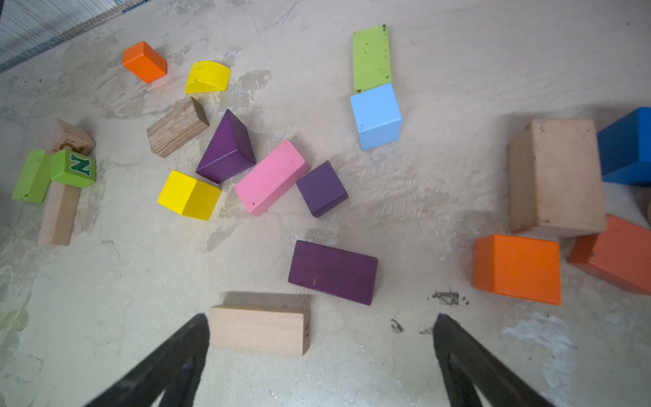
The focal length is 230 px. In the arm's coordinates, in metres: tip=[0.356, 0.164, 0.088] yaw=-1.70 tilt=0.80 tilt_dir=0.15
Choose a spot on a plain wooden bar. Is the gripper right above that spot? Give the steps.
Plain wooden bar: at (258, 329)
Going straight down, the gripper lands at: (351, 310)
Gap right in the image ~ -0.064 m
Gap up in the image ~ -0.013 m
Image right, in the arm's axes = (cos(yaw), sin(yaw)) = (cos(-1.70), sin(-1.70)) = (-0.129, -0.992)
Image up, in the arm's axes = (-sin(yaw), cos(yaw)) = (0.992, -0.129)
Move = gap right * image right + gap up * image up = -0.064 * (-0.129, -0.992) + (-0.013) * (0.992, -0.129) = (-0.005, 0.065) m
Target = tip + move = (0.356, 0.164) + (-0.005, 0.065) = (0.351, 0.229) m
Length of the move = sqrt((-0.005)**2 + 0.065**2) = 0.065 m
Lined up (within 0.02 m)? 0.065 >= 0.02, so no
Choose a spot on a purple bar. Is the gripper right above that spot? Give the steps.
Purple bar: at (332, 272)
Going straight down, the gripper lands at: (351, 310)
Gap right in the image ~ -0.010 m
Gap up in the image ~ 0.024 m
Image right, in the arm's axes = (cos(yaw), sin(yaw)) = (cos(-1.70), sin(-1.70)) = (-0.129, -0.992)
Image up, in the arm's axes = (-sin(yaw), cos(yaw)) = (0.992, -0.129)
Move = gap right * image right + gap up * image up = -0.010 * (-0.129, -0.992) + 0.024 * (0.992, -0.129) = (0.025, 0.007) m
Target = tip + move = (0.356, 0.164) + (0.025, 0.007) = (0.381, 0.171) m
Length of the move = sqrt(0.025**2 + 0.007**2) = 0.026 m
Lined up (within 0.02 m)? 0.026 >= 0.02, so no
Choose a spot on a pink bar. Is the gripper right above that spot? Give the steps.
Pink bar: at (271, 176)
Going straight down, the gripper lands at: (351, 310)
Gap right in the image ~ -0.061 m
Gap up in the image ~ 0.094 m
Image right, in the arm's axes = (cos(yaw), sin(yaw)) = (cos(-1.70), sin(-1.70)) = (-0.129, -0.992)
Image up, in the arm's axes = (-sin(yaw), cos(yaw)) = (0.992, -0.129)
Move = gap right * image right + gap up * image up = -0.061 * (-0.129, -0.992) + 0.094 * (0.992, -0.129) = (0.101, 0.048) m
Target = tip + move = (0.356, 0.164) + (0.101, 0.048) = (0.457, 0.212) m
Length of the move = sqrt(0.101**2 + 0.048**2) = 0.112 m
Lined up (within 0.02 m)? 0.112 >= 0.02, so no
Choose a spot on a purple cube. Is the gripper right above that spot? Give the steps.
Purple cube: at (321, 188)
Going straight down, the gripper lands at: (351, 310)
Gap right in the image ~ -0.018 m
Gap up in the image ~ 0.081 m
Image right, in the arm's axes = (cos(yaw), sin(yaw)) = (cos(-1.70), sin(-1.70)) = (-0.129, -0.992)
Image up, in the arm's axes = (-sin(yaw), cos(yaw)) = (0.992, -0.129)
Move = gap right * image right + gap up * image up = -0.018 * (-0.129, -0.992) + 0.081 * (0.992, -0.129) = (0.083, 0.007) m
Target = tip + move = (0.356, 0.164) + (0.083, 0.007) = (0.439, 0.171) m
Length of the move = sqrt(0.083**2 + 0.007**2) = 0.083 m
Lined up (within 0.02 m)? 0.083 >= 0.02, so no
